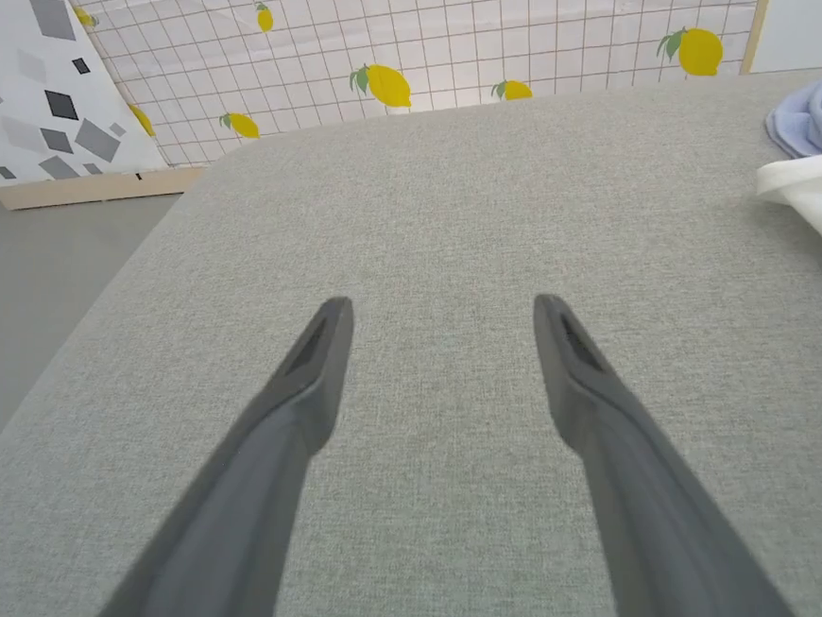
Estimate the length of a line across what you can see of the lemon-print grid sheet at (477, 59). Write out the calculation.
Physical span: about 124.0 cm
Edge pixels: (104, 59), (741, 59)
Apparent span = 741 - 104 = 637 px
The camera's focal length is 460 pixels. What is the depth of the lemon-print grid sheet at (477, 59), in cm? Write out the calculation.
Distance from the camera = focal length * physical span / apparent span = 460 * 124.0 / 637 = 89.5 cm
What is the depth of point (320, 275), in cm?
28.4
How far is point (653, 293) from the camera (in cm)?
22.8
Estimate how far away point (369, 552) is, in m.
0.175
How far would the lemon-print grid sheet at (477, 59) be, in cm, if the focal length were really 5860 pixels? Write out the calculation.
Distance from the camera = focal length * physical span / apparent span = 5860 * 124.0 / 637 = 1140.7 cm
